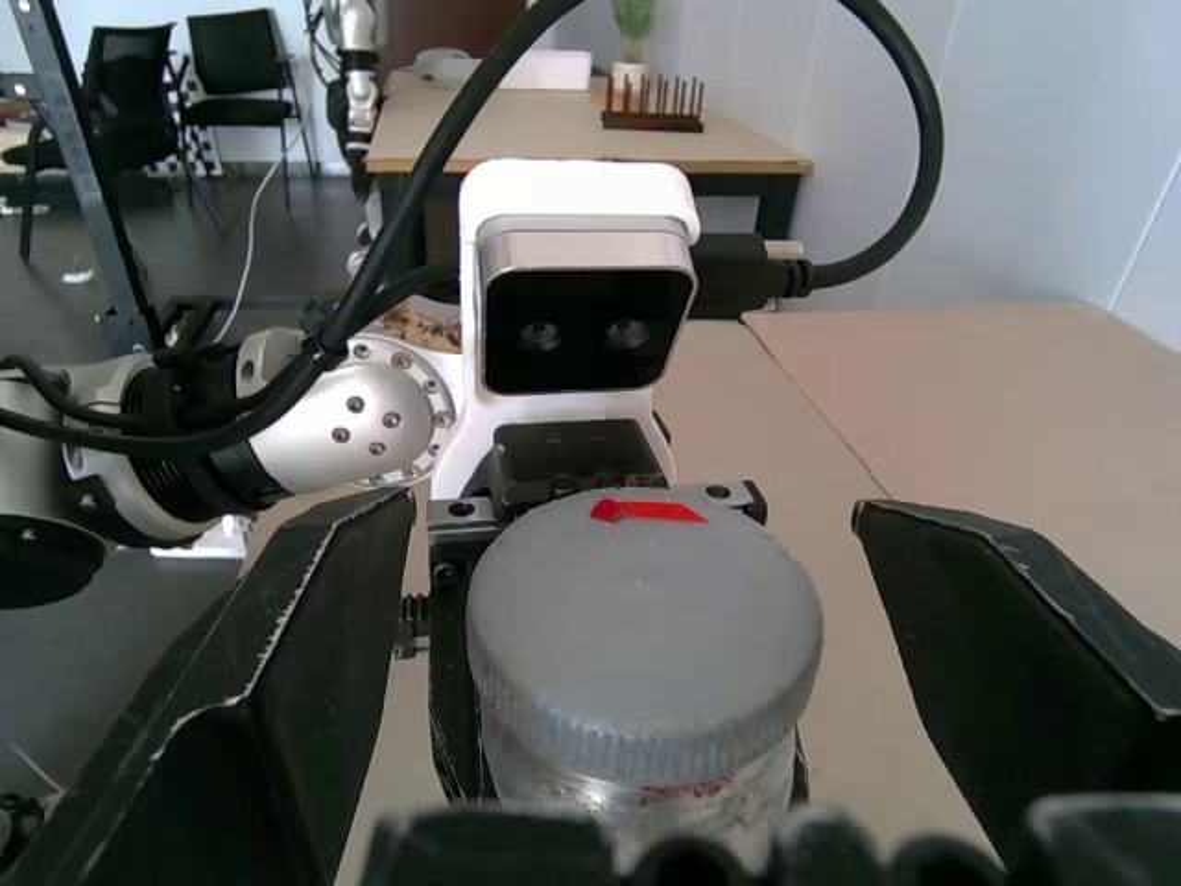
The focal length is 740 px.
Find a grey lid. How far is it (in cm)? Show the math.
Position in the image: (646, 650)
Edge pixels: (469, 636), (822, 636)
Size in the image = 822 - 469 = 353 px
Real size ~ 4.4 cm
Distance = focal length * real size / size in the image = 740 * 4.4 / 353 = 9.2 cm
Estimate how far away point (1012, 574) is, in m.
0.071
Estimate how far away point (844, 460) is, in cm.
51.0
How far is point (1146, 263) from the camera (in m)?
0.732
